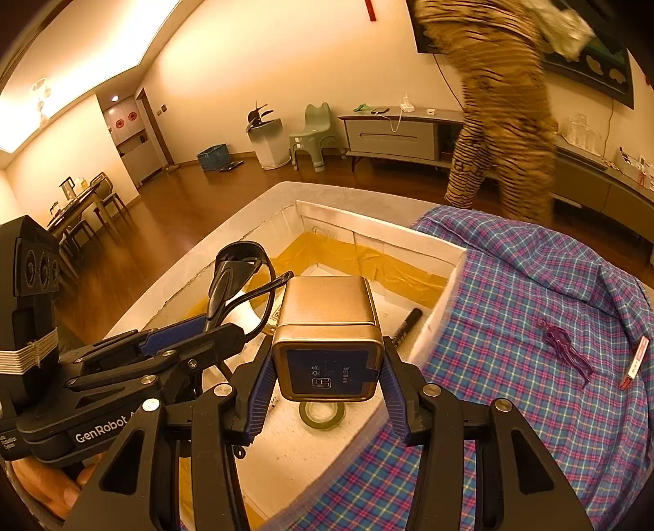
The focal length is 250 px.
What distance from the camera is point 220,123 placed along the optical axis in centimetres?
254.9

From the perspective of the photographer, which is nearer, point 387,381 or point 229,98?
point 387,381

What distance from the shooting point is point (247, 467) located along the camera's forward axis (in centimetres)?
20.2

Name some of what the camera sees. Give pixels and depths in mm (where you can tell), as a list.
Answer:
- blue plaid cloth (531,347): 219 mm
- gold tin (327,327): 101 mm
- black marker (407,323): 280 mm
- purple hair clip (564,351)
- box (380,233): 250 mm
- tape roll (321,415): 236 mm

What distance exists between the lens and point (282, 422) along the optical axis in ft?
0.78

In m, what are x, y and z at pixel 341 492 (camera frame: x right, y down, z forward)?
(0.014, 0.203, 0.172)

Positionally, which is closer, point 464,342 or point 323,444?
point 323,444

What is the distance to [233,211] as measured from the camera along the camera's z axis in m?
1.76

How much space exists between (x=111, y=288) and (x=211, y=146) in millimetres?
2458

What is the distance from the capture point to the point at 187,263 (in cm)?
51.0

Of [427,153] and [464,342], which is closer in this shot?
[464,342]

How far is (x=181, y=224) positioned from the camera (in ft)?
6.23

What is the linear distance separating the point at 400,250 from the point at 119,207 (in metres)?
4.41

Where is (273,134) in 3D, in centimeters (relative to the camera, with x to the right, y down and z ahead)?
(-47.9, -127.7, 195.0)

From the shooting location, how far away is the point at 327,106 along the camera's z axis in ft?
5.41

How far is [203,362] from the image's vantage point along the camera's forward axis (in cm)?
11.5

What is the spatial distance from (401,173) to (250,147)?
191.4 cm

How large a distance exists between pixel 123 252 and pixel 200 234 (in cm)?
115.2
